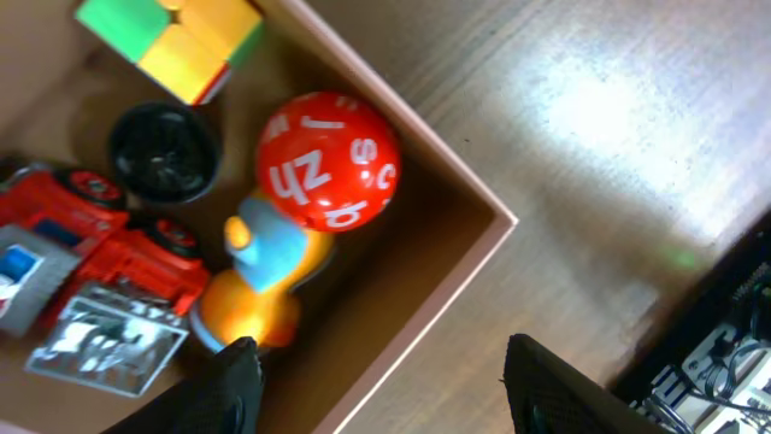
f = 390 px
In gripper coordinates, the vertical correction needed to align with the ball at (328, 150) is 0.03 m up.
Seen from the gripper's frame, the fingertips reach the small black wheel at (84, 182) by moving 0.15 m to the left, 0.00 m up and 0.11 m forward.
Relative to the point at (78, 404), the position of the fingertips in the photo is higher.
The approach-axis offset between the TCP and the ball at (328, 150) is 0.08 m.
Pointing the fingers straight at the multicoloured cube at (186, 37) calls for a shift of 0.08 m to the left and 0.07 m up.
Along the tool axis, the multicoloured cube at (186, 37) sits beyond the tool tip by 0.10 m.
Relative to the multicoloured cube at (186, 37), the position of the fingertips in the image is lower.
